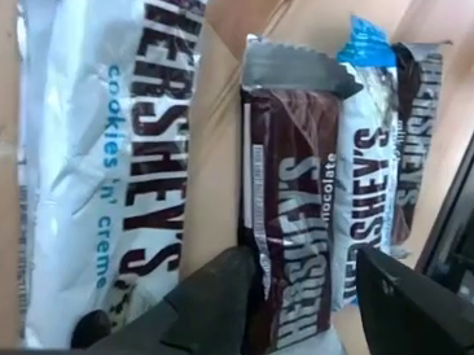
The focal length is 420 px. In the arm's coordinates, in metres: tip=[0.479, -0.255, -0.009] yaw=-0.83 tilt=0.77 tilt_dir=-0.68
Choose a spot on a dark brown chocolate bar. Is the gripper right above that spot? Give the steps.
Dark brown chocolate bar: at (289, 232)
Going straight down, the gripper lands at: (288, 262)
Offset right in the picture: about 0.000 m
Offset up in the picture: about 0.008 m
Picture right, in the arm's axes = (cos(yaw), sin(yaw)) = (cos(-0.83), sin(-0.83)) = (0.675, -0.738)
Picture up, in the arm's axes = (-sin(yaw), cos(yaw)) = (0.738, 0.675)
Move = offset right * picture right + offset up * picture up = 0.000 * (0.675, -0.738) + 0.008 * (0.738, 0.675) = (0.006, 0.005) m
New position = tip + move = (0.479, -0.255) + (0.006, 0.005) = (0.485, -0.250) m
Distance to move = sqrt(0.006^2 + 0.005^2) = 0.008 m
Lined up (within 0.02 m)? 0.008 < 0.02, so yes
